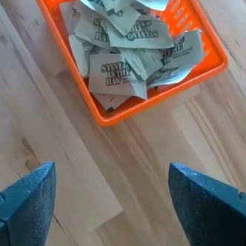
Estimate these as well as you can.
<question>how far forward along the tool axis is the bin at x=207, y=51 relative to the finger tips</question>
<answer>Estimated 10.5 cm.</answer>
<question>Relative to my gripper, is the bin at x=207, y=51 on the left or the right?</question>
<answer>For the bin at x=207, y=51, it's right.</answer>
